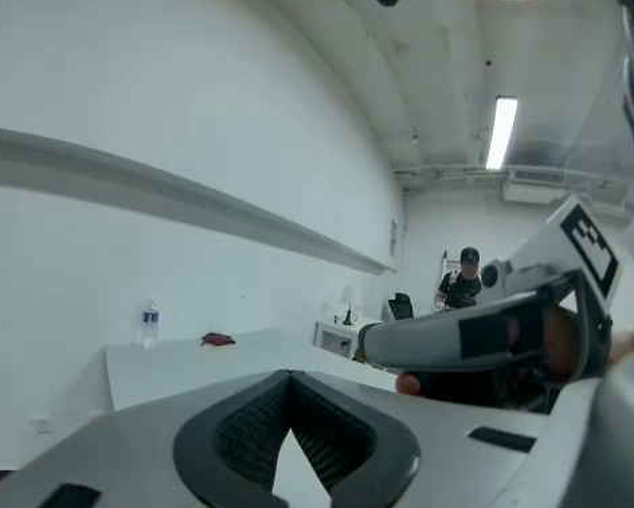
What distance is the spot at pixel column 285, row 202 from the camera at?
=> 104.9 cm.
what's the real distance the spot at pixel column 285, row 202 to the spot at pixel column 255, row 153
=> 28.6 cm.
From this vantage point, how far off is the spot at pixel column 263, row 190?
=> 92.3 cm.
Depth of the spot at pixel column 290, row 110 from the viewer?
=> 105.3 cm.
In terms of distance to the camera, which is greater: the spot at pixel column 344, row 405 or the spot at pixel column 468, row 230?
=> The spot at pixel column 468, row 230.
Can you tell me whether the spot at pixel column 255, row 153 or the spot at pixel column 182, row 378 is closer to the camera?
=> The spot at pixel column 182, row 378.
Estimate, in the real 3D scene, the distance from the spot at pixel column 468, row 230 to the spot at pixel column 263, row 190.
=> 335.9 cm.
